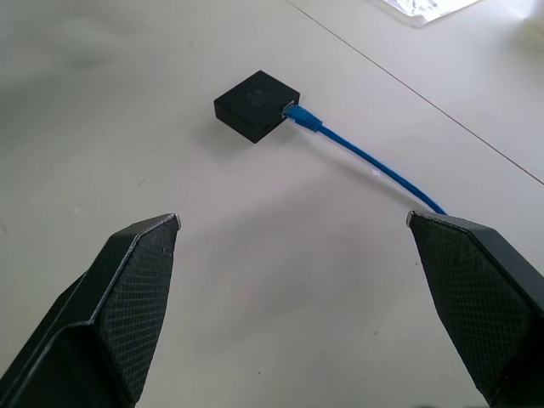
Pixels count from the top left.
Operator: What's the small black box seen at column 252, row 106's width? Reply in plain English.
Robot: The small black box seen at column 252, row 106 measures 4.6 cm across.
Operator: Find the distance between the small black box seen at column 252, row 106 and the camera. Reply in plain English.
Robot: The small black box seen at column 252, row 106 is at a depth of 25.2 cm.
